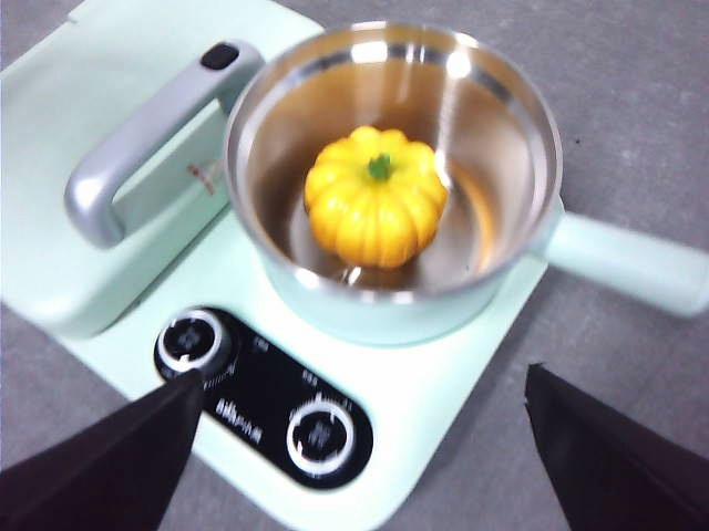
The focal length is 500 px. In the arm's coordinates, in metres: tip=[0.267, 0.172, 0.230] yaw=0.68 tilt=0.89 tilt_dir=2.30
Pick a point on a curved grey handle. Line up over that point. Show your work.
Curved grey handle: pixel (144, 143)
Spot straight below the gripper: (381, 468)
Error right in the image ≈ -0.115 m
Error up in the image ≈ 0.142 m
Image right, in the arm's axes = (cos(yaw), sin(yaw)) = (cos(0.68), sin(0.68)) = (0.778, 0.629)
Image up, in the arm's axes = (-sin(yaw), cos(yaw)) = (-0.629, 0.778)
Move = error right × image right + error up × image up = -0.115 × (0.778, 0.629) + 0.142 × (-0.629, 0.778) = (-0.179, 0.038) m
New position = tip + move = (0.267, 0.172) + (-0.179, 0.038) = (0.088, 0.210) m
Length of the move = √((-0.179)² + 0.038²) = 0.183 m
Lined up already (within 0.02 m)? 0.183 ≥ 0.02, so no
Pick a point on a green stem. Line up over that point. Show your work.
Green stem: pixel (380, 167)
Spot straight below the gripper: (381, 468)
Error right in the image ≈ 0.003 m
Error up in the image ≈ 0.138 m
Image right, in the arm's axes = (cos(yaw), sin(yaw)) = (cos(0.68), sin(0.68)) = (0.778, 0.629)
Image up, in the arm's axes = (-sin(yaw), cos(yaw)) = (-0.629, 0.778)
Move = error right × image right + error up × image up = 0.003 × (0.778, 0.629) + 0.138 × (-0.629, 0.778) = (-0.084, 0.109) m
New position = tip + move = (0.267, 0.172) + (-0.084, 0.109) = (0.183, 0.281) m
Length of the move = √((-0.084)² + 0.109²) = 0.138 m
Lined up already (within 0.02 m)? 0.138 ≥ 0.02, so no
